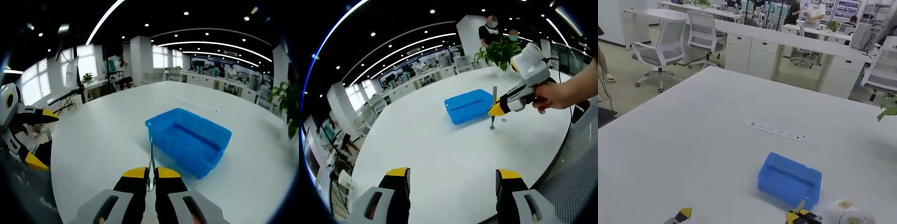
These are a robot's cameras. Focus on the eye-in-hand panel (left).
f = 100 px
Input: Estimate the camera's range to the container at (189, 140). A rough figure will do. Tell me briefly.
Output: 227 mm or so.
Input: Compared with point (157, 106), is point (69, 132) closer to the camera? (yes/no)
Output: yes
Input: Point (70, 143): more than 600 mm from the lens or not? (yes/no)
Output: no
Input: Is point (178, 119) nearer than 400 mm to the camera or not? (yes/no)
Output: yes
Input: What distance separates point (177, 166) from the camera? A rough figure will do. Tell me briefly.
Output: Looks like 170 mm.
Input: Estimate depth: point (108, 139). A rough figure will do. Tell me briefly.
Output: Its depth is about 249 mm.
